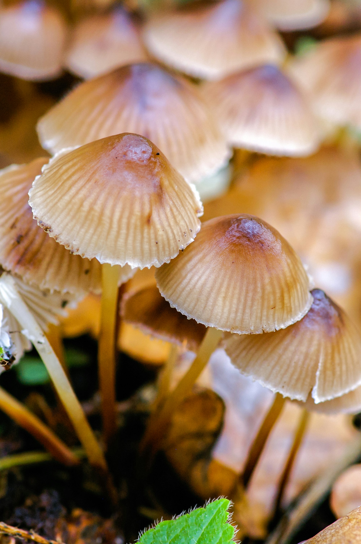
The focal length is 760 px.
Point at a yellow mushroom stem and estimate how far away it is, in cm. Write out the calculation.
Location: (107, 347)
Edge pixels: (106, 444), (109, 264)
Span in the image = √((109 − 106)² + (444 − 264)²) = 180 px
Physical span ≈ 3.2 cm
Depth = focal length × physical span / span in the image = 760 × 3.2 / 180 = 13.5 cm
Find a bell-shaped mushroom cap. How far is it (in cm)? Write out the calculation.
Location: (140, 115)
Edge pixels: (57, 104), (223, 136)
Span in the image = √((223 − 57)² + (136 − 104)²) = 169 px
Physical span ≈ 3.3 cm
Depth = focal length × physical span / span in the image = 760 × 3.3 / 169 = 14.8 cm
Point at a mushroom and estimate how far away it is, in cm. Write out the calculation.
Location: (116, 220)
Edge pixels: (112, 433), (116, 135)
Span in the image = √((116 − 112)² + (433 − 135)²) = 298 px
Physical span ≈ 4.4 cm
Depth = focal length × physical span / span in the image = 760 × 4.4 / 298 = 11.2 cm
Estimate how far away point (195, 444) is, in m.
0.14
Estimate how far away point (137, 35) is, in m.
0.19
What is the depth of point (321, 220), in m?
0.20
